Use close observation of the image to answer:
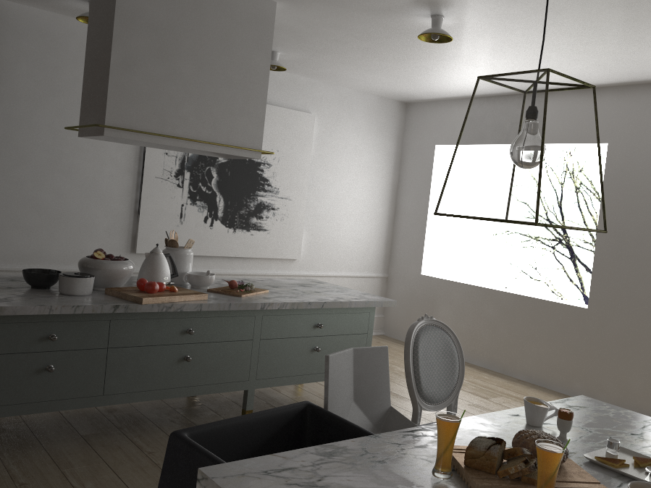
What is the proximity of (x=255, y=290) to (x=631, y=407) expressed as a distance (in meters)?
2.90

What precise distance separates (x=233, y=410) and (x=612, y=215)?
3.08 meters

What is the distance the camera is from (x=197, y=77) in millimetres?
3371

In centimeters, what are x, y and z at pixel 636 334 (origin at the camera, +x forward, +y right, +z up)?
(459, 222, -65)

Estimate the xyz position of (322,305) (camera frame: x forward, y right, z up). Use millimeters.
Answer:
(3595, -16, -342)

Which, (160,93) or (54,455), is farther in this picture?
(160,93)

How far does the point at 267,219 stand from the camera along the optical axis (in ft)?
18.3

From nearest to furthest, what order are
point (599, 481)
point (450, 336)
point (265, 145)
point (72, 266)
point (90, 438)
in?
point (599, 481), point (450, 336), point (90, 438), point (72, 266), point (265, 145)

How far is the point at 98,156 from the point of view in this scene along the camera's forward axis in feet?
15.3

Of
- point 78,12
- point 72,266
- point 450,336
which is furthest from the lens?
point 72,266

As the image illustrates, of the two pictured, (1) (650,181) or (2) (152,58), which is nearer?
(2) (152,58)

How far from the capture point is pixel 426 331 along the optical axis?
2.77 m

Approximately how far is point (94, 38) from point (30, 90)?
132 cm

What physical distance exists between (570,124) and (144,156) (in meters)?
3.33

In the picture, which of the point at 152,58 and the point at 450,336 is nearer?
the point at 450,336

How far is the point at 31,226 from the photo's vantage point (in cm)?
445

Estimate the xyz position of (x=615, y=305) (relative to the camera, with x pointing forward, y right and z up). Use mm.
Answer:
(4711, 2131, -454)

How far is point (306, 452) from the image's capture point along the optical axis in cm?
177

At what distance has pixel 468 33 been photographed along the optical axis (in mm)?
3828

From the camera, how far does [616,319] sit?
4704 millimetres

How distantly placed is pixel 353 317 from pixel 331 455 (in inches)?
83.3

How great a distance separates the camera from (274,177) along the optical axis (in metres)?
5.57

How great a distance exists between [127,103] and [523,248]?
3.91 m
